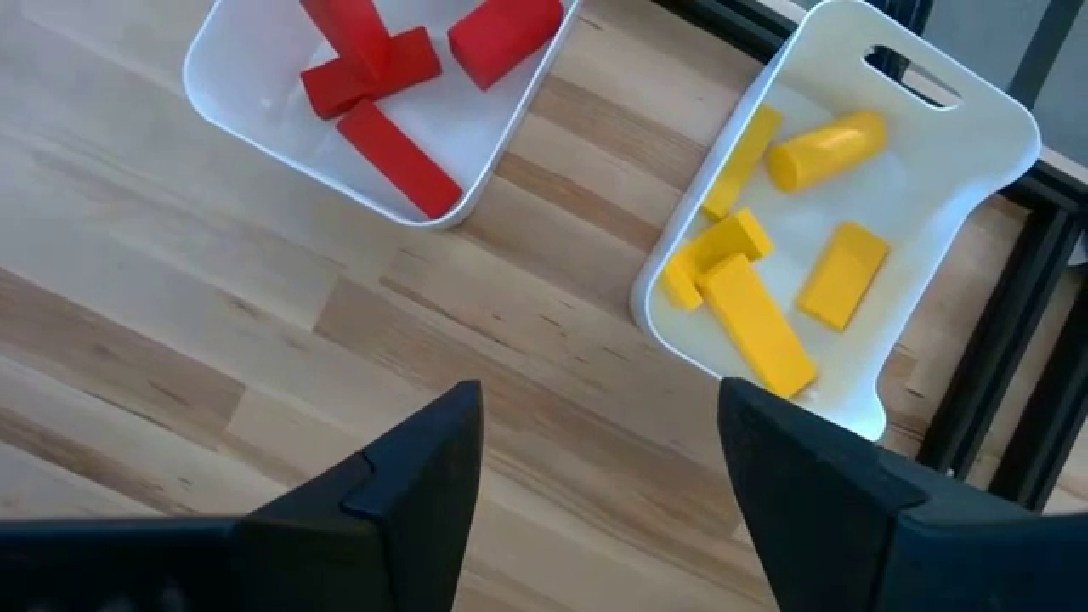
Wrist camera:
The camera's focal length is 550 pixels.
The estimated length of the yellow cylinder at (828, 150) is 7 cm.
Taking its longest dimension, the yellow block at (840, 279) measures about 6 cm.
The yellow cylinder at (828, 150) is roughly 3 cm across.
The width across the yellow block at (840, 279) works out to 4 cm.
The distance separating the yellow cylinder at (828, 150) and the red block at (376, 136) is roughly 27 cm.
